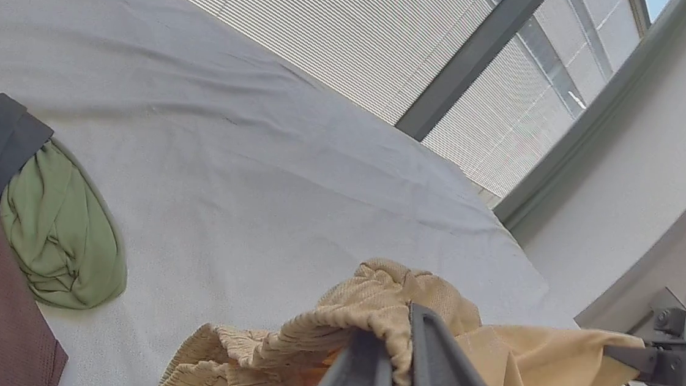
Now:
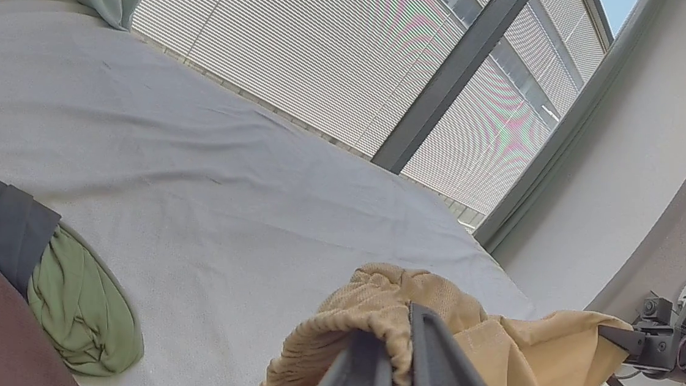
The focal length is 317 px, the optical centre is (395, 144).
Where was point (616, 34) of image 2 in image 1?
[653, 19]
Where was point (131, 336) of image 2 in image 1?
[112, 265]
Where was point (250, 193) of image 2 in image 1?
[265, 140]
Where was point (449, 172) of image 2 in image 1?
[468, 151]
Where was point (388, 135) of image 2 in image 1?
[409, 108]
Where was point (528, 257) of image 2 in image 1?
[545, 239]
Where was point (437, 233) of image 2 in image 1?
[458, 203]
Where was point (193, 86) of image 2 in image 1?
[214, 36]
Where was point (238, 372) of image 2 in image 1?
[231, 321]
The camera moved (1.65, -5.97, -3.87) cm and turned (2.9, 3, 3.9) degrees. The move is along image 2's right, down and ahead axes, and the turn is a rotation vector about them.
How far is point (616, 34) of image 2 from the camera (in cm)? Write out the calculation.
In image 1: (653, 19)
Lens distortion: too large to triangulate
Estimated depth ≈ 197.5 cm
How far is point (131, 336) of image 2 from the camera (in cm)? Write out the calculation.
In image 1: (112, 265)
Lens distortion: too large to triangulate
Estimated depth ≈ 21.2 cm
